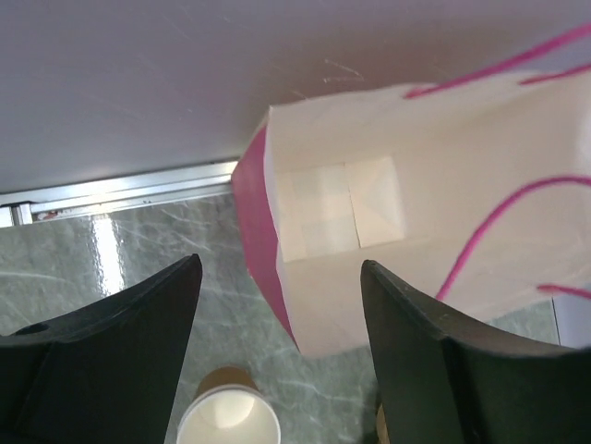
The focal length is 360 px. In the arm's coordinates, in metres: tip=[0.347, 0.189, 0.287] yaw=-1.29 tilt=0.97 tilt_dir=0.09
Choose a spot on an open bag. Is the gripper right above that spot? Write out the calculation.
Open bag: at (369, 213)
Spot straight below the gripper: (273, 265)
Offset right in the picture ~ 0.178 m
Offset up in the picture ~ 0.053 m
Picture right, in the arm's axes = (cos(yaw), sin(yaw)) = (cos(-1.29), sin(-1.29)) = (0.277, -0.961)
Picture up, in the arm's axes = (-sin(yaw), cos(yaw)) = (0.961, 0.277)
Move = offset right * picture right + offset up * picture up = 0.178 * (0.277, -0.961) + 0.053 * (0.961, 0.277) = (0.100, -0.156) m
Target = tip + move = (0.347, 0.189) + (0.100, -0.156) = (0.447, 0.033) m
Distance to move = sqrt(0.100**2 + (-0.156)**2) = 0.185 m
Lined up (within 0.02 m)? 0.185 >= 0.02, so no
